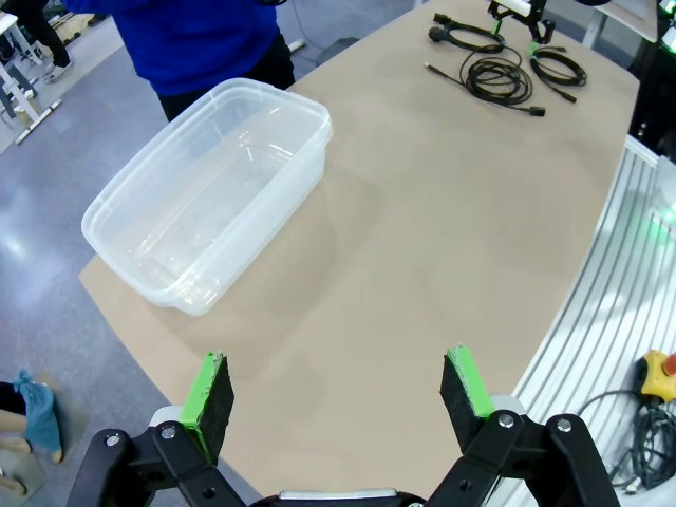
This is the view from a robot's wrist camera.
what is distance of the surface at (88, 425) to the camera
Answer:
1.249m.
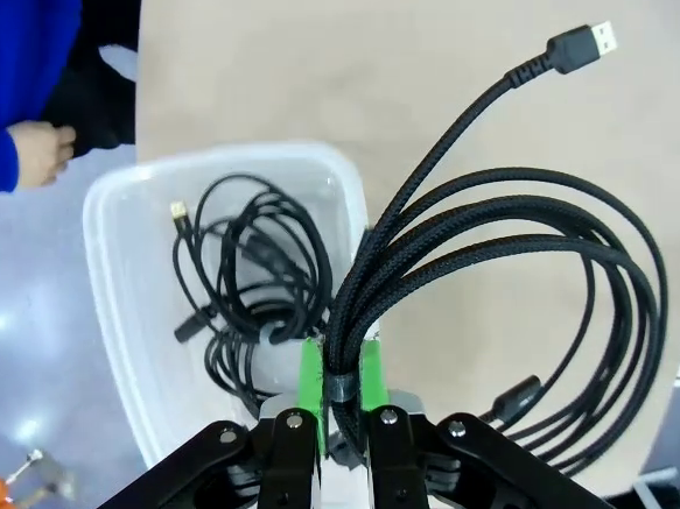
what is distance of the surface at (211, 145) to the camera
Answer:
0.368m.
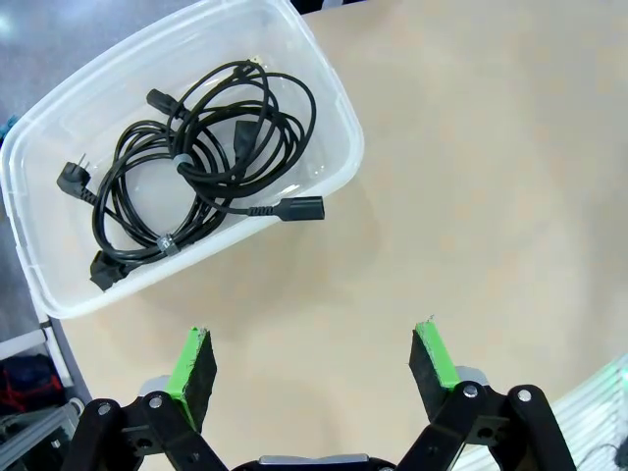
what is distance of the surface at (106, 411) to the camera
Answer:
0.082m.
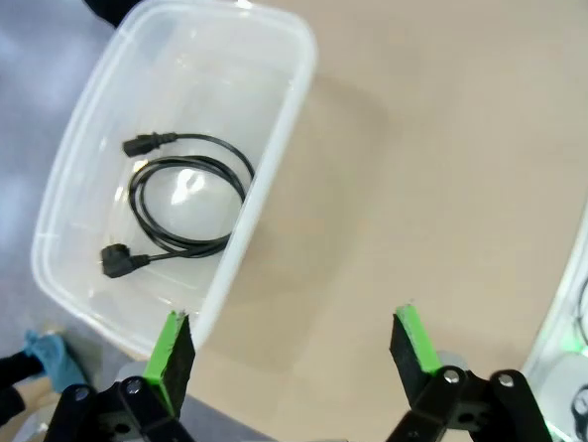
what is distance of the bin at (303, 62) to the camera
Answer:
0.286m.
